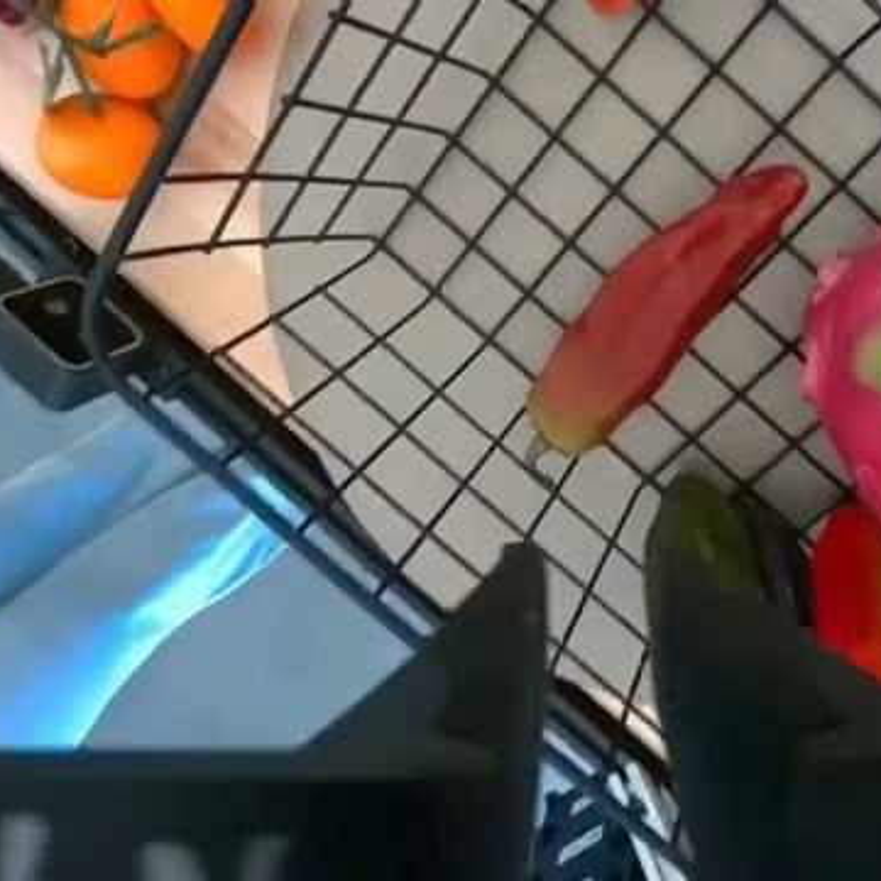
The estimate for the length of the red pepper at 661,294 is 5.4 in.
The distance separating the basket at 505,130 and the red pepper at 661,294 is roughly 3.4 in.
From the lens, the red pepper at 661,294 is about 10.5 in away.
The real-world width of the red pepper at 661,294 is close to 1.4 in.
